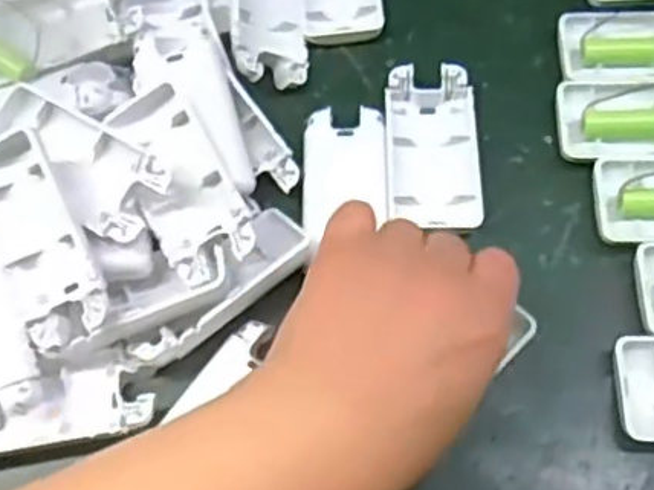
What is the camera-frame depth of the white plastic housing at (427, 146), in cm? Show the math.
Edges: (443, 63), (450, 229)
Real span across the view ≈ 8.6 cm
Apparent span = √((450 − 443)² + (229 − 63)²) = 166 px
Focal length ≈ 870 px
Depth = focal length × real span ÷ apparent span = 870 × 8.6 ÷ 166 = 45.1 cm
